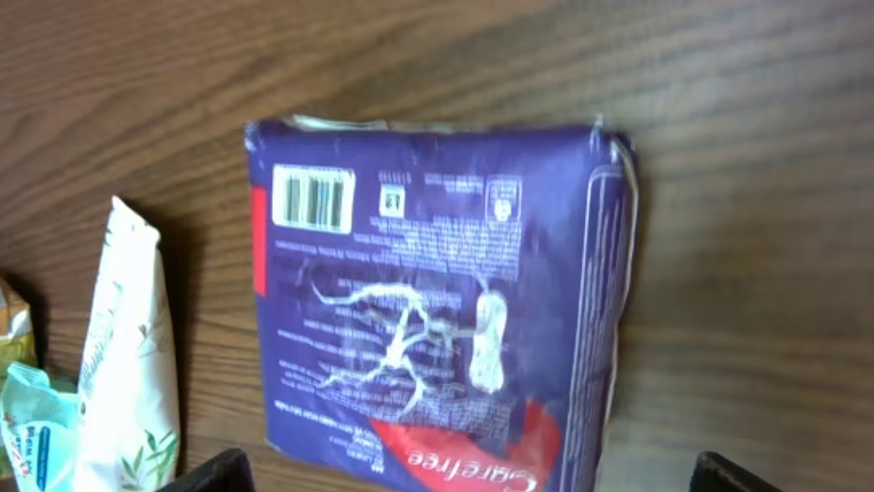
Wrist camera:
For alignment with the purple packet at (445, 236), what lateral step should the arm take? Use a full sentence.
The arm's lateral step to align the jaws with the purple packet at (445, 236) is 0.3 inches left.
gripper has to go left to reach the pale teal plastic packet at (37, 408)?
yes
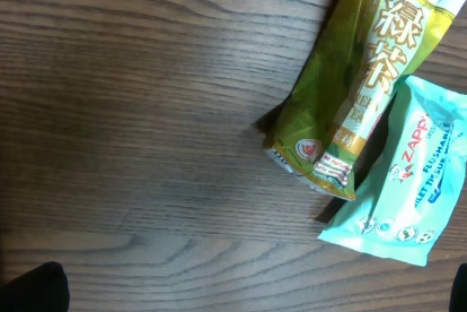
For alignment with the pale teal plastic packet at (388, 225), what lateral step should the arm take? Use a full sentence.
The arm's lateral step to align the jaws with the pale teal plastic packet is 3.4 inches right.
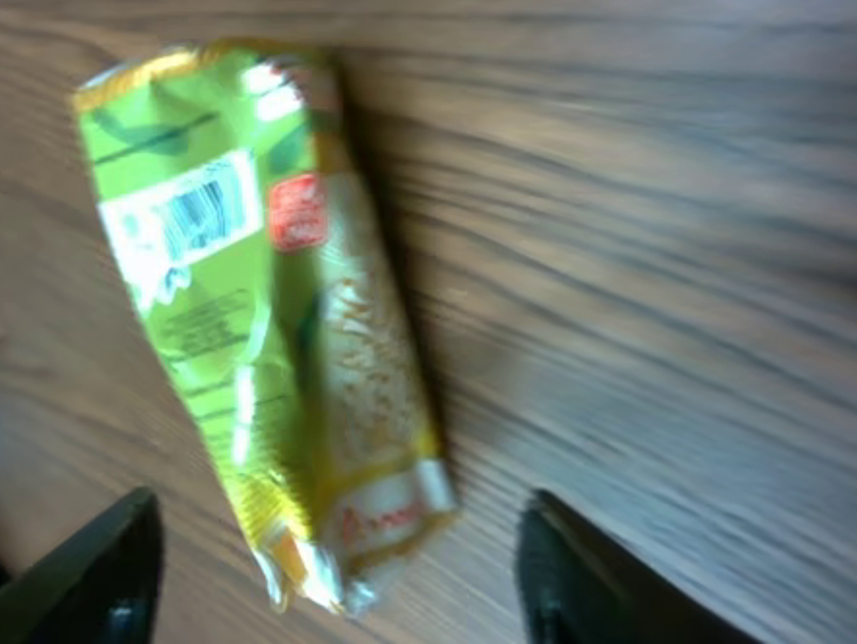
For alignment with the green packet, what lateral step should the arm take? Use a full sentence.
The arm's lateral step to align the jaws with the green packet is 0.9 inches left.
